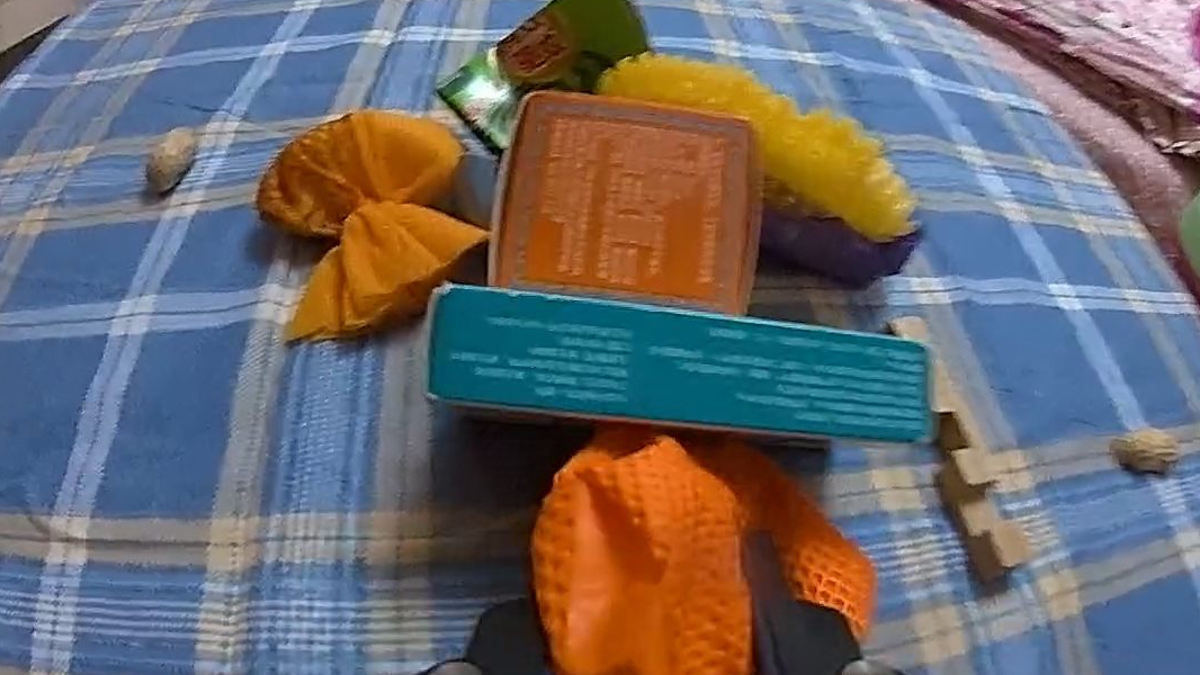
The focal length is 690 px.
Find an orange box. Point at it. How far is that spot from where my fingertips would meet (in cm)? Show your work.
Where the fingertips would meet: at (671, 552), depth ≈ 13.1 cm
Orange box: at (620, 198), depth ≈ 12.8 cm
Forward = object depth - fingertip depth = 12.8 - 13.1 = -0.3 cm
Right of the fingertips ≈ -1.0 cm
Down from the fingertips ≈ -6.8 cm
Distance = √(forward² + right² + down²) = √((-0.3)² + (-1.0)² + (-6.8)²) = 6.9 cm
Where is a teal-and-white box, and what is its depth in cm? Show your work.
Location: (508, 351)
Edge pixels: (429, 345), (928, 389)
Span in the image = √((928 - 429)² + (389 - 345)²) = 501 px
Real span ≈ 8.7 cm
Depth = focal length · real span / span in the image = 690 · 8.7 / 501 = 12.0 cm
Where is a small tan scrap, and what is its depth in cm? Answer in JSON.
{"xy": [1145, 452], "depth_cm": 17.9}
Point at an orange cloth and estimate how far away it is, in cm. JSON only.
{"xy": [351, 183], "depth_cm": 16.7}
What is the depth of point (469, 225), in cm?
16.9
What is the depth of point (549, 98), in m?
0.130
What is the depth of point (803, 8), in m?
0.343
